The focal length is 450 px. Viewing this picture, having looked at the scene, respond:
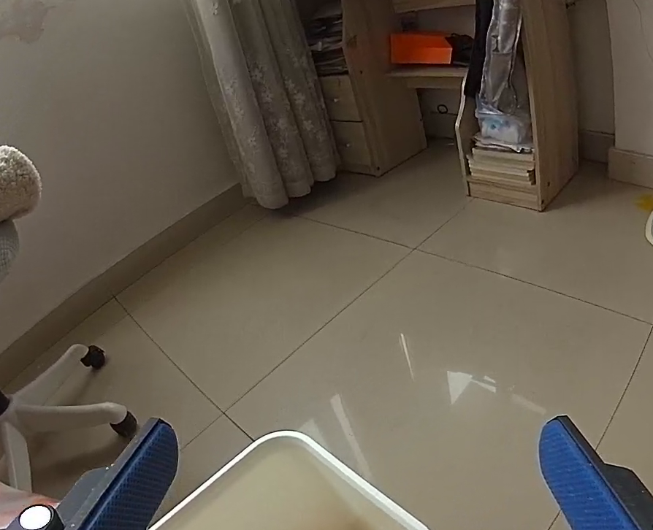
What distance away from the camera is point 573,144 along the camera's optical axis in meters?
1.144

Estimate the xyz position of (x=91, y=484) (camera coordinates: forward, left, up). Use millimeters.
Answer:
(78, 51, -45)

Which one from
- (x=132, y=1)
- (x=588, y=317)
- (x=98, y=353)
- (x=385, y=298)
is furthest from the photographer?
(x=132, y=1)

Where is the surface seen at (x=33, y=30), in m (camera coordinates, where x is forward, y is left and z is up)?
(0.995, 0.882, 0.712)

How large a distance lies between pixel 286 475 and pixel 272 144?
109.7cm

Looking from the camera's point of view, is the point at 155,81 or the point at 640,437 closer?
the point at 640,437

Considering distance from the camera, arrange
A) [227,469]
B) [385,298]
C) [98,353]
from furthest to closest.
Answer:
[98,353], [385,298], [227,469]

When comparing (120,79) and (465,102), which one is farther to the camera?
(120,79)

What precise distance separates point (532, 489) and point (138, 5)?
1.605 meters

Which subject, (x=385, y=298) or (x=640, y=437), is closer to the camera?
(x=640, y=437)

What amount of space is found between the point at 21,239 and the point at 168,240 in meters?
0.511

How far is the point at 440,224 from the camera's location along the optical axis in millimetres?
1170

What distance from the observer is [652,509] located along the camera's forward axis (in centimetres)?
6.0

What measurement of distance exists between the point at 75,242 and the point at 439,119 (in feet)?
4.461

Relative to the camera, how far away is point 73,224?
1259 millimetres

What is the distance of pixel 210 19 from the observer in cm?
110.2

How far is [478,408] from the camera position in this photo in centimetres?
67.7

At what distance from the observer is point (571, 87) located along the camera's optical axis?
3.501ft

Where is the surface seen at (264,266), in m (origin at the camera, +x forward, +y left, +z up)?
(1.240, 0.173, -0.004)

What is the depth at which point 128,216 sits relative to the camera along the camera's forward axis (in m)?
1.377

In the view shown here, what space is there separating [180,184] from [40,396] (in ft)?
2.767

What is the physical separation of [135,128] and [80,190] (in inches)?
10.33

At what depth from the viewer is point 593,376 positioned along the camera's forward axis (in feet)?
2.116
